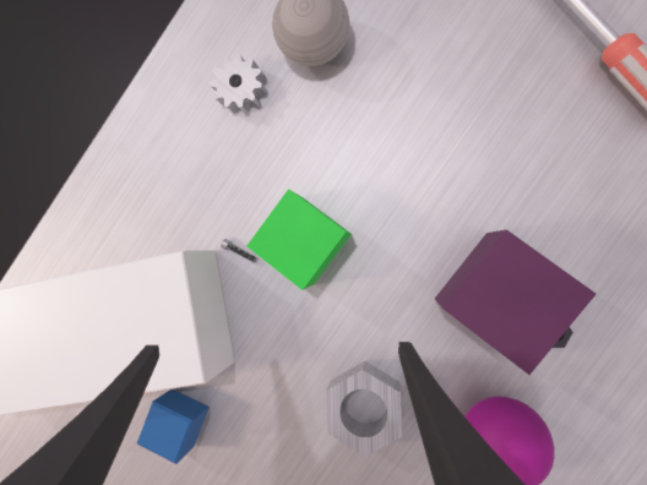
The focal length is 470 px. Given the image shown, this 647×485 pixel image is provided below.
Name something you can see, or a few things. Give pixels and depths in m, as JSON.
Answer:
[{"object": "cube", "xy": [514, 298], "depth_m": 0.215}, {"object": "gear", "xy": [233, 78], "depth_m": 0.273}, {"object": "box", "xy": [87, 333], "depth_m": 0.244}, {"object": "nut", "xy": [358, 430], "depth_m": 0.257}, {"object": "block", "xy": [298, 240], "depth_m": 0.238}, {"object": "ball", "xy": [515, 436], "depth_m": 0.220}]

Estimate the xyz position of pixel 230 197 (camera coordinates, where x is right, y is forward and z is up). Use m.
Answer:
(-0.056, 0.282, 0.027)

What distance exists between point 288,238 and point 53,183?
4.258ft

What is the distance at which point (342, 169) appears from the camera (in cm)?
27.3

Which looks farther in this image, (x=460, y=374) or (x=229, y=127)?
(x=229, y=127)

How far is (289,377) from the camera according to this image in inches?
10.85

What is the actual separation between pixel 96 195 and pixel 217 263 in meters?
0.093

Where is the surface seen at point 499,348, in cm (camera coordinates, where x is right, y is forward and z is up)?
(7.8, 21.5, -4.7)

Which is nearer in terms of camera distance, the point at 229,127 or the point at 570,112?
the point at 570,112

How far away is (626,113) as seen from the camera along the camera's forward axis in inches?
9.92

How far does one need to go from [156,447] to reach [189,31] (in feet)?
0.811

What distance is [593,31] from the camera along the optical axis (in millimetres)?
246

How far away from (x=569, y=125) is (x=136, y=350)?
25.8cm

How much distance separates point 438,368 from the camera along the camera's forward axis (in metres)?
0.264

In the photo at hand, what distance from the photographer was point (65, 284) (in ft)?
0.809

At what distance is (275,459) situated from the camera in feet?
0.906

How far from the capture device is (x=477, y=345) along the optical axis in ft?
0.857
